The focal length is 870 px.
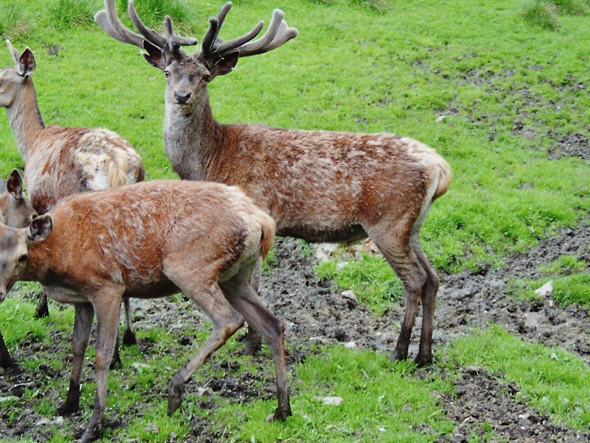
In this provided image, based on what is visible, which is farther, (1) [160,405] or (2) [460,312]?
(2) [460,312]

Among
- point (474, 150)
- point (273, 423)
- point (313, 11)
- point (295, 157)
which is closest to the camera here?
point (273, 423)

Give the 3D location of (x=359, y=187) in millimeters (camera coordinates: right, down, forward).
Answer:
(493, -263, 6744)

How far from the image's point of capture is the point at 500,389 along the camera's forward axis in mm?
6413

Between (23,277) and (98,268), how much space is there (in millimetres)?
481

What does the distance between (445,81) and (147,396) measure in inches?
306

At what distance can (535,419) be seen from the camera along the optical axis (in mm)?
6006

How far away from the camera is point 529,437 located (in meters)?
5.80

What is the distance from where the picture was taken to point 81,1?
40.3 feet

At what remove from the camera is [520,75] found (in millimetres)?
12814

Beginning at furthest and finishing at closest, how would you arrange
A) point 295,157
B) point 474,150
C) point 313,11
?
point 313,11
point 474,150
point 295,157

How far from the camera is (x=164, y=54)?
741 centimetres

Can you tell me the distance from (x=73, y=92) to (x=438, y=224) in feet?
15.7

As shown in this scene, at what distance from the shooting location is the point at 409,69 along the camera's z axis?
1256 centimetres

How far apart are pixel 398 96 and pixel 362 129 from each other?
4.04 feet

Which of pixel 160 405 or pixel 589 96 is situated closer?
pixel 160 405

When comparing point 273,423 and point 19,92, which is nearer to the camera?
point 273,423

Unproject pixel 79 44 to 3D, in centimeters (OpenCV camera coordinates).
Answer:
(-297, -245, 1181)

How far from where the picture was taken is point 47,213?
553cm

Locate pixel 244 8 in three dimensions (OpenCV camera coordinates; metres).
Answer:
(-0.77, -3.25, 13.18)

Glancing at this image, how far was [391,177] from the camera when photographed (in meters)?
6.70

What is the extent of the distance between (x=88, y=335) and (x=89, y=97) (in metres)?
5.46

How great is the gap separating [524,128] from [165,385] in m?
7.12
